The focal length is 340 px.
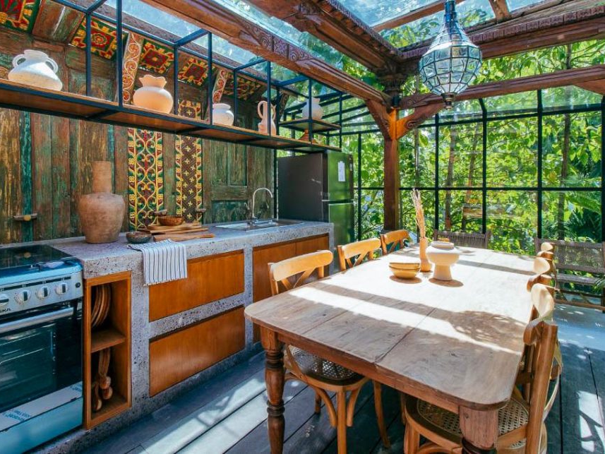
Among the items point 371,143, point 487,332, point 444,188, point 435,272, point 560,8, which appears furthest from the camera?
point 371,143

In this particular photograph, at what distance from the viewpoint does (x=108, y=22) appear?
2513 mm

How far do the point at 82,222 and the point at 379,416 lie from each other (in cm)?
203

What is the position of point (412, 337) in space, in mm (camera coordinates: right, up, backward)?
(397, -397, -1242)

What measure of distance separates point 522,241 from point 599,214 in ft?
3.11

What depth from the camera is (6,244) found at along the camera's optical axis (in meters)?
2.24

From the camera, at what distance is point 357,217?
513cm

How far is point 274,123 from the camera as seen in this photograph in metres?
3.46

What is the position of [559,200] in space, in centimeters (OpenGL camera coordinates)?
(344, 36, -460)

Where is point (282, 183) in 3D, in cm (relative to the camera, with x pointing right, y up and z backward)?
(-23, 52, -405)

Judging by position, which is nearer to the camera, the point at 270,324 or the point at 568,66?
the point at 270,324

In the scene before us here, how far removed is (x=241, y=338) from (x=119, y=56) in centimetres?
203

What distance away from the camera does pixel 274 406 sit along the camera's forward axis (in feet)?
4.93

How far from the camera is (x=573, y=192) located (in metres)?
4.37

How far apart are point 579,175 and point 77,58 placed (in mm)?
6056

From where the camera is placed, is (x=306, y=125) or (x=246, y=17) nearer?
(x=246, y=17)

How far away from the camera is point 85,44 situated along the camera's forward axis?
253cm

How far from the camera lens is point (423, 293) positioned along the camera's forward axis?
1753 millimetres

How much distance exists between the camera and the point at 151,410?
2032mm

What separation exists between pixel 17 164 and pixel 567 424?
12.0ft

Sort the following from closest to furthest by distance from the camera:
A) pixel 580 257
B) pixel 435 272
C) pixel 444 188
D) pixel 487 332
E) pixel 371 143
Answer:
1. pixel 487 332
2. pixel 435 272
3. pixel 580 257
4. pixel 444 188
5. pixel 371 143

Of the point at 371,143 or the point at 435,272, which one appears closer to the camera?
the point at 435,272

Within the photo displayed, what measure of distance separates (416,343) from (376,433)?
0.90 metres
